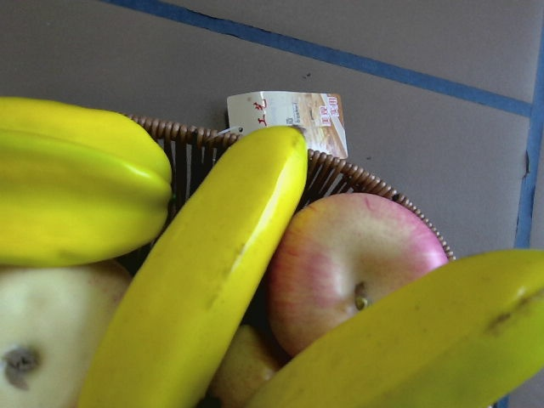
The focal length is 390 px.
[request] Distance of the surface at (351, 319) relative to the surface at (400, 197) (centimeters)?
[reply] about 10.5 cm
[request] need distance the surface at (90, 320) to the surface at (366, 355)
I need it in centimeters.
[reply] about 10.2 cm
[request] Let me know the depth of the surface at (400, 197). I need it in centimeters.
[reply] about 20.1 cm
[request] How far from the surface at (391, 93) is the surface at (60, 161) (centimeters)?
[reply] about 19.7 cm
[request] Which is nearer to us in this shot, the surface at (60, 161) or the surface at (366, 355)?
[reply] the surface at (366, 355)
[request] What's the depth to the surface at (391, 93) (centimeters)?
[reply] about 25.3 cm
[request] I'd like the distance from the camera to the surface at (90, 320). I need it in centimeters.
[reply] about 14.3 cm
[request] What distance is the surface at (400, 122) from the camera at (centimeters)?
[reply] about 25.1 cm
